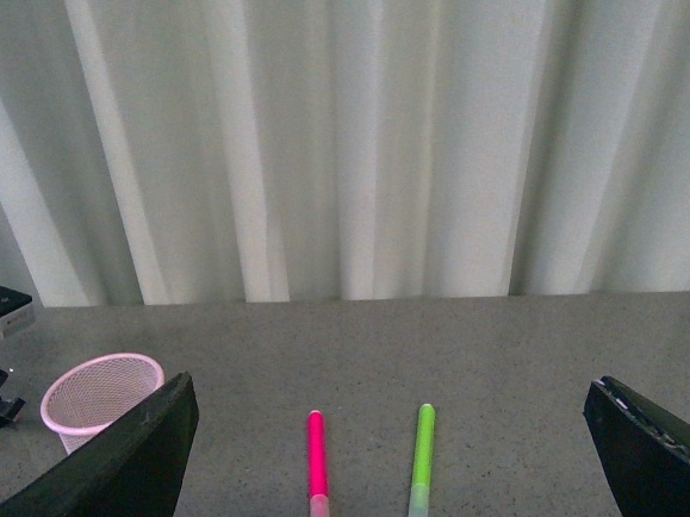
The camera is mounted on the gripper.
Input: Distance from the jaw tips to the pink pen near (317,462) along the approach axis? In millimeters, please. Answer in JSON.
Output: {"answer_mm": 209}
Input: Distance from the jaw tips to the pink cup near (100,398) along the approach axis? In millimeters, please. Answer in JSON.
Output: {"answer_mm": 229}
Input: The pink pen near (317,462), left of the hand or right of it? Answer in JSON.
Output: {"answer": "left"}
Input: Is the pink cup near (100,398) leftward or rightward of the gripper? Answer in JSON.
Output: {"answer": "left"}
